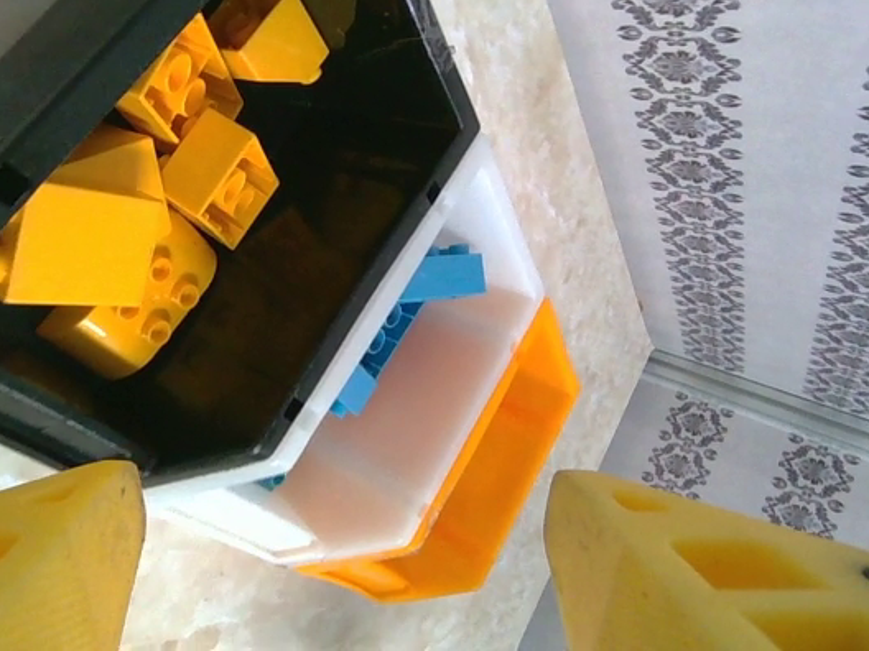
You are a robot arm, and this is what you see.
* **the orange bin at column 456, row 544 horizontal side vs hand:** right
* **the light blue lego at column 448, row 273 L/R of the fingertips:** right
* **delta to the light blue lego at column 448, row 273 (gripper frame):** right 46 mm / down 62 mm / forward 194 mm
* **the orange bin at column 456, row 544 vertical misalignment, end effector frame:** down 253 mm
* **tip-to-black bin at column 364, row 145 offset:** right 7 mm / up 3 mm / forward 175 mm
